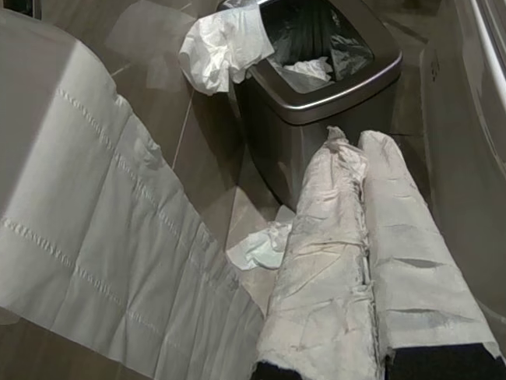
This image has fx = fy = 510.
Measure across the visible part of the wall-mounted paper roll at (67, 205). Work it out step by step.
Actual size ≈ 9.8 cm
Edges: (30, 321), (109, 75)
Size in pixels = √((109 − 30)² + (321 − 75)²) = 258 px
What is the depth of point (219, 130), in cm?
75.3
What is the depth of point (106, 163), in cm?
21.0
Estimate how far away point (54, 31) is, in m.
0.187
